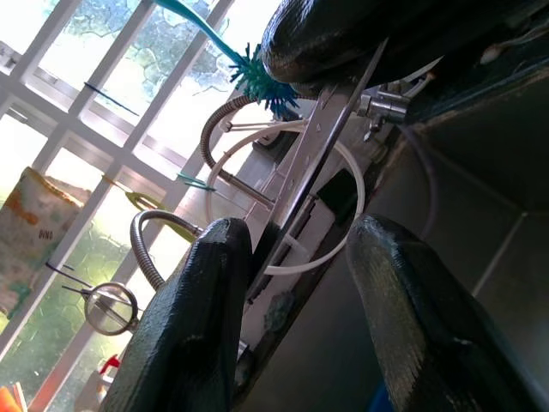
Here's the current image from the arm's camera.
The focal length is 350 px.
Operator: What is the distance between the camera and the spot at (273, 162)?
Robot: about 610 millimeters
Operator: What is the distance between the camera and the spot at (340, 214)?
Robot: about 539 millimeters
Operator: What is the distance between the camera and the spot at (196, 112)?
Robot: about 641 millimeters
